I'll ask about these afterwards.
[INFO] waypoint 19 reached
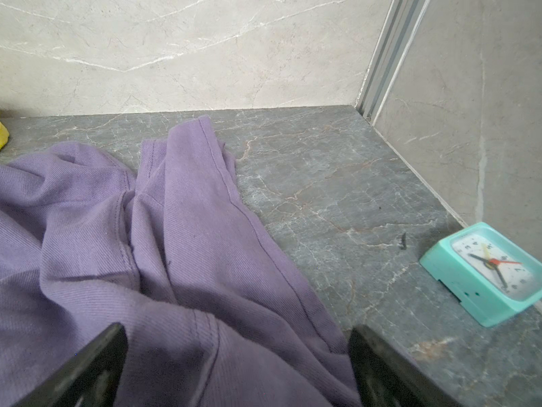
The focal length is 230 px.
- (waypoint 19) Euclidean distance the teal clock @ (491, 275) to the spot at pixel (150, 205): 0.276 m
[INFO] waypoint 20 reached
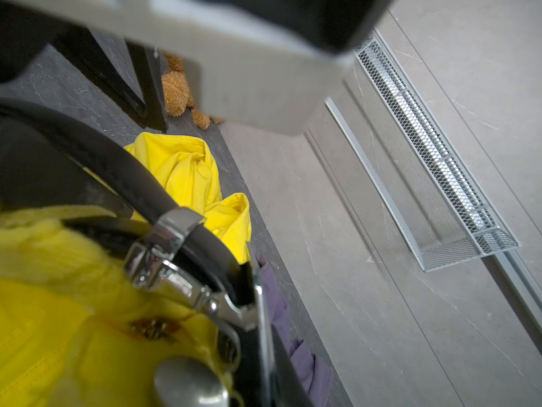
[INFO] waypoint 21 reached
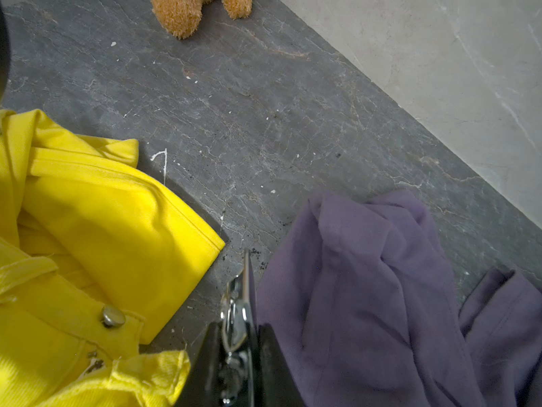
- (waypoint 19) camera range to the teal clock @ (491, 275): 0.194 m
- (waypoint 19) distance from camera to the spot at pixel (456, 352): 0.181 m
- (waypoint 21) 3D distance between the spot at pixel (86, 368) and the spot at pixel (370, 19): 0.546 m
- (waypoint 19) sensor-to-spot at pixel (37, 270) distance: 0.148 m
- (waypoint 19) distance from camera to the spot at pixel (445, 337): 0.186 m
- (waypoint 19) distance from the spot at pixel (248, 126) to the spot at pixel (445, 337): 0.318 m
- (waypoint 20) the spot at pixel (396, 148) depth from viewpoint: 0.560 m
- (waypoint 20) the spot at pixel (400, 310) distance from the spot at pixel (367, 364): 0.159 m
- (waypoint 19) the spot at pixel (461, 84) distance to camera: 0.322 m
